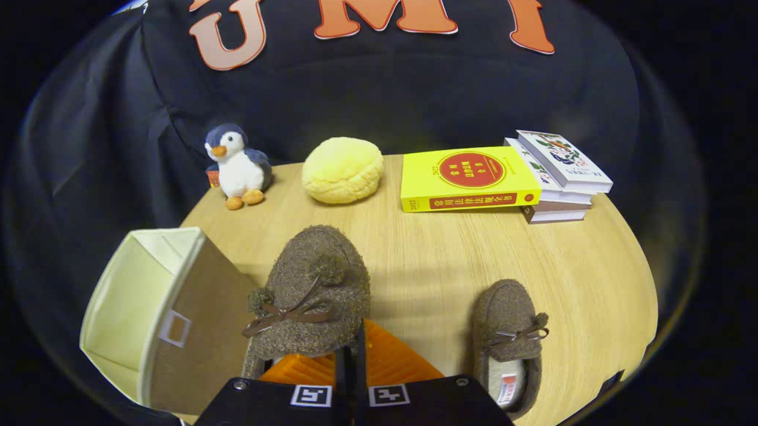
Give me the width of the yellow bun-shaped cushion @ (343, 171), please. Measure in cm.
Roughly 15.7 cm.
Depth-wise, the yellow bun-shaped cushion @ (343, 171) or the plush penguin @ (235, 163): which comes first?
The yellow bun-shaped cushion is in front.
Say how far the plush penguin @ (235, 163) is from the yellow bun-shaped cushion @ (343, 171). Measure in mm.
I'd say 274 mm.
